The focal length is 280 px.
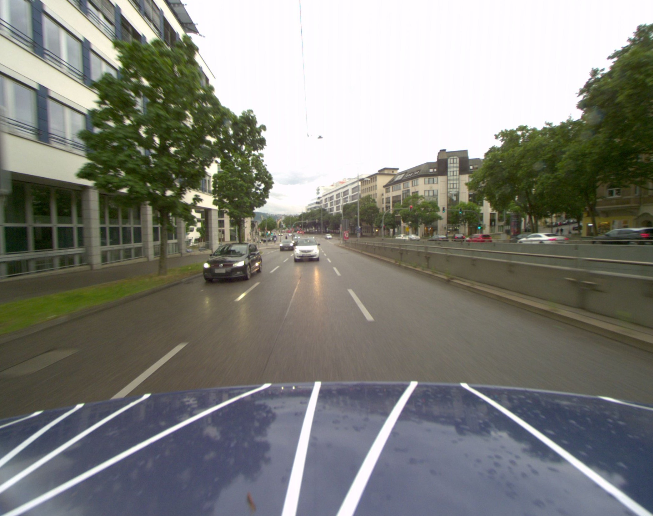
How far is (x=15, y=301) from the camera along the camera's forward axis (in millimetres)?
7826

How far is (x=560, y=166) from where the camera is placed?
2898cm

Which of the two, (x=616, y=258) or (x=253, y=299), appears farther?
(x=616, y=258)

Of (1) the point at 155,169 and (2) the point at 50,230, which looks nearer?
(1) the point at 155,169

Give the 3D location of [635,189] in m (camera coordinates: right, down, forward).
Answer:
(34.52, -7.78, 32.54)

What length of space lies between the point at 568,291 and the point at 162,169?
11157mm

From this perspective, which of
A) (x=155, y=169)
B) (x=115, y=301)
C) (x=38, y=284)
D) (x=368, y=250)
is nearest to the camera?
(x=115, y=301)

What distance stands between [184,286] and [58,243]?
9.73 meters

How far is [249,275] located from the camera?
11.1 meters

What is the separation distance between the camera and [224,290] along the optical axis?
30.7 feet

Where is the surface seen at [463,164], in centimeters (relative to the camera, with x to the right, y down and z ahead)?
(3824, -2643, 7960)

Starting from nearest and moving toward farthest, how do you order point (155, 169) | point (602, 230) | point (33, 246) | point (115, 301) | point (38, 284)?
point (115, 301) < point (155, 169) < point (38, 284) < point (33, 246) < point (602, 230)

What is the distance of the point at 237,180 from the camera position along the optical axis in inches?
796

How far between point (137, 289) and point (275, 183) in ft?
52.9

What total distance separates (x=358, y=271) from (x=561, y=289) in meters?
8.32

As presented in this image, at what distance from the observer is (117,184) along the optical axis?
8.79 metres

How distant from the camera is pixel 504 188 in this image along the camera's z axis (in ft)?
126

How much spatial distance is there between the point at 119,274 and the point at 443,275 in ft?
47.8

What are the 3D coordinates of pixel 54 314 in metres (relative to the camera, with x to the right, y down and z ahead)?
(-6.10, 1.25, 6.28)

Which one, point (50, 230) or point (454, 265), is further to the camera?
point (50, 230)

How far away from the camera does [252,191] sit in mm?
21186

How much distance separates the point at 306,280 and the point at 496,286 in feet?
20.9

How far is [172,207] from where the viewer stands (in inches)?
418
